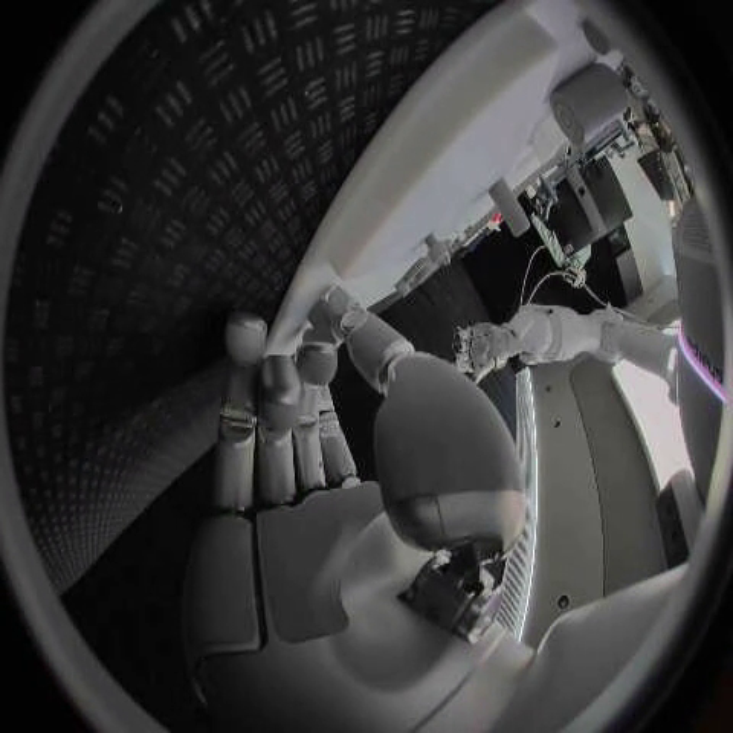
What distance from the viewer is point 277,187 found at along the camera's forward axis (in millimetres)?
47

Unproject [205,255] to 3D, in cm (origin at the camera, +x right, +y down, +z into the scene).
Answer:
(-4.4, -2.5, 4.5)

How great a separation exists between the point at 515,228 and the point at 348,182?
135 mm

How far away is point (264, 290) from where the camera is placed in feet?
0.270

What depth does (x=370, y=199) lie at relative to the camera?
0.060 metres

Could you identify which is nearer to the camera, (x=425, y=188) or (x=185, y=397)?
(x=425, y=188)

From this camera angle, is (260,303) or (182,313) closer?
(182,313)

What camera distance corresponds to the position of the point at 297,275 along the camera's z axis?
0.088 m

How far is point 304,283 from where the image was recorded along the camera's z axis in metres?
0.090

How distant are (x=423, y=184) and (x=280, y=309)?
82 millimetres

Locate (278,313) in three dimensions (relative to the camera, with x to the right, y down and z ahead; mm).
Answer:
(-44, -23, 105)

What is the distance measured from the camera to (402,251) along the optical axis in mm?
108

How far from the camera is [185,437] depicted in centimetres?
13.1

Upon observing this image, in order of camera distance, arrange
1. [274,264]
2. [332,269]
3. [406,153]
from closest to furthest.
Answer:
1. [406,153]
2. [274,264]
3. [332,269]

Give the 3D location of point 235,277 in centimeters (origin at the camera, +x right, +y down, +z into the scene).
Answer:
(-4.4, -2.5, 6.3)

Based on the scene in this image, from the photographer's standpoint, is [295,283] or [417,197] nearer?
[417,197]

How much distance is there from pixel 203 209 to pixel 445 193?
0.088 meters

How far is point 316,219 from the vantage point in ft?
0.231

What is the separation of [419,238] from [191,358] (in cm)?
12.9

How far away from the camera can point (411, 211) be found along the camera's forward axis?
2.70 inches

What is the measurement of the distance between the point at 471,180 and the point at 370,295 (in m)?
0.159

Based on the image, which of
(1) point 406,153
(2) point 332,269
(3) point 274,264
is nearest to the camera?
(1) point 406,153

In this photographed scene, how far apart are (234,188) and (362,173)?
1.58 inches
